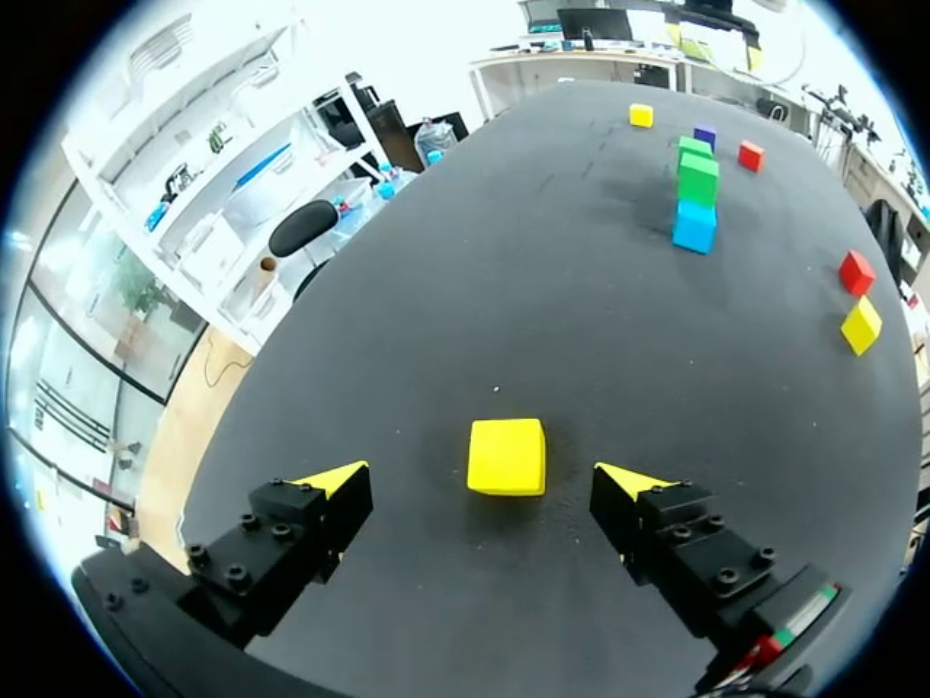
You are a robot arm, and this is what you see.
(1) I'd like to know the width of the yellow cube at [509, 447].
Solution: around 3.1 cm
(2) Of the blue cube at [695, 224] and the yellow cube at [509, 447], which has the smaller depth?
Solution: the yellow cube
